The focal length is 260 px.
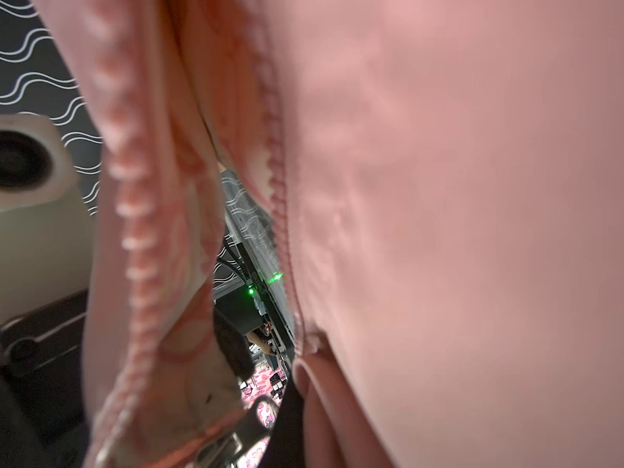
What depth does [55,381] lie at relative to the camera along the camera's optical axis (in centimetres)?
10.7

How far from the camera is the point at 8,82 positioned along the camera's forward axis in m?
0.353

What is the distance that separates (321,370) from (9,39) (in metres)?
0.555

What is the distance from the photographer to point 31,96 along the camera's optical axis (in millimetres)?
371

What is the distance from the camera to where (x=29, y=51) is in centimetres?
34.9

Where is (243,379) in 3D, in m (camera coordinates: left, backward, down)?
(0.030, -0.117, 0.060)

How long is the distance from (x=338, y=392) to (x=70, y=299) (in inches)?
4.90

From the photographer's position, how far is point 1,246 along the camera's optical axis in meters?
0.104

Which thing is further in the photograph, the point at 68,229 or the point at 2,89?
the point at 2,89

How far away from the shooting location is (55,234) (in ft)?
0.379

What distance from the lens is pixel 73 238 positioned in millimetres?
121

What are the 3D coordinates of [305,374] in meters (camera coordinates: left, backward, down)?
(0.002, -0.083, 0.041)

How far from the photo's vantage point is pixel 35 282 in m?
0.116

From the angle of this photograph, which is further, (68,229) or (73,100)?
(73,100)

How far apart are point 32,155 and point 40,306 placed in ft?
0.205

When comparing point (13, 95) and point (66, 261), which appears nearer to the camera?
point (66, 261)

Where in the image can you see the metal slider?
[229, 442]
